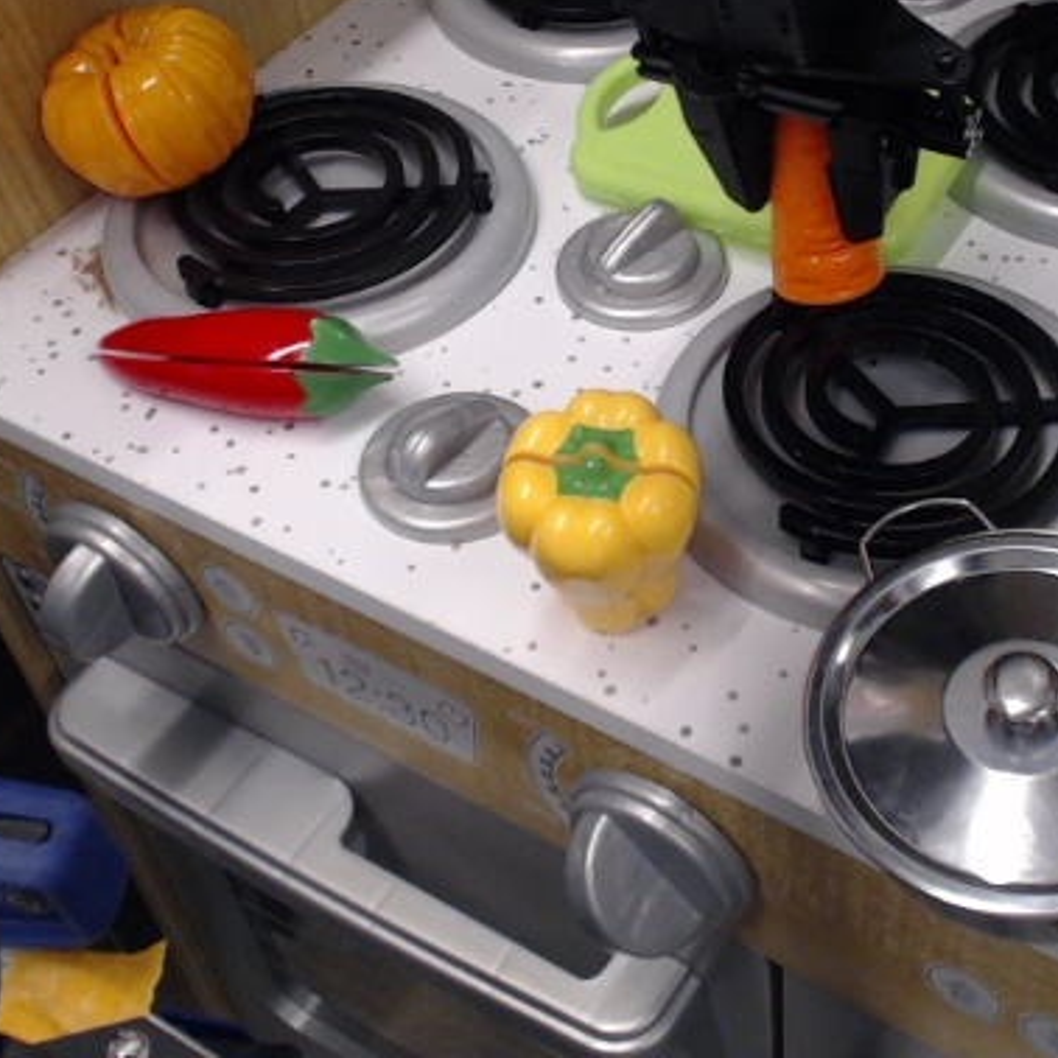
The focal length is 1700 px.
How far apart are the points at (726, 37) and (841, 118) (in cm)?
3.6
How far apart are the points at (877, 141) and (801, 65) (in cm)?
2.7
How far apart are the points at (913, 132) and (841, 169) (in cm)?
2.3
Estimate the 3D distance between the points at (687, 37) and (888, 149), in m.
0.064
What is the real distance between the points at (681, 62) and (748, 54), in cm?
3.0
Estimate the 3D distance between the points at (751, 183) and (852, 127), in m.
0.060
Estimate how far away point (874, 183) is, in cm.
44.2
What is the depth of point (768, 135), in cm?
48.4
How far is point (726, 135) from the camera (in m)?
0.463
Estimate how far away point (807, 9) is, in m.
0.412
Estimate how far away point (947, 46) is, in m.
0.419
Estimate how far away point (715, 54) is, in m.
0.452
